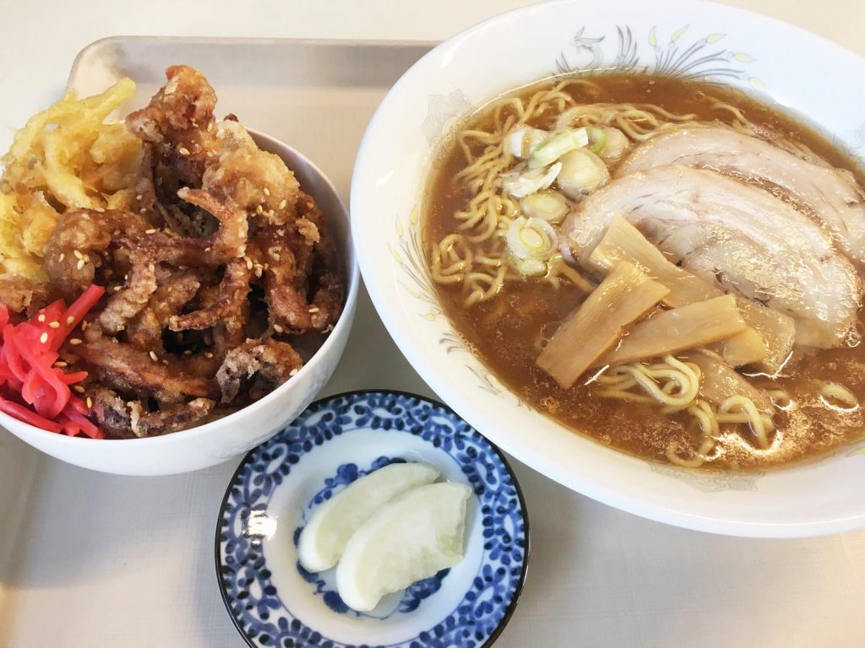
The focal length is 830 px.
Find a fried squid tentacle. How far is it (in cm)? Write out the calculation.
Pixel: (138, 369)
Edge pixels: (72, 348), (207, 396)
Size in the image = √((207 − 72)² + (396 − 348)²) = 143 px
Physical size ≈ 4.5 cm
Distance = focal length × physical size / size in the image = 830 × 4.5 / 143 = 26.1 cm
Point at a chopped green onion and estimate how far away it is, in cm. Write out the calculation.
Pixel: (557, 147)
Edge pixels: (529, 164), (585, 132)
Size in the image = √((585 − 529)² + (164 − 132)²) = 64 px
Physical size ≈ 2.5 cm
Distance = focal length × physical size / size in the image = 830 × 2.5 / 64 = 32.4 cm
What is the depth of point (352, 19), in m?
0.430
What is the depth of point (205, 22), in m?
0.423
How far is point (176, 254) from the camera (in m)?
0.276
